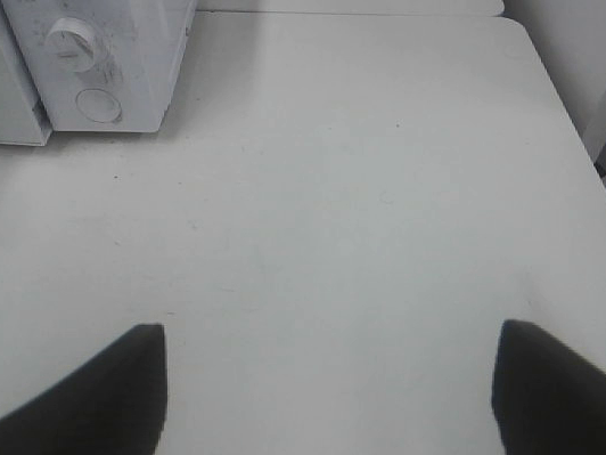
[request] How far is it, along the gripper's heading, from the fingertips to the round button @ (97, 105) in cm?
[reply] around 39.2 centimeters
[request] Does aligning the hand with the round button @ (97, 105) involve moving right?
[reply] no
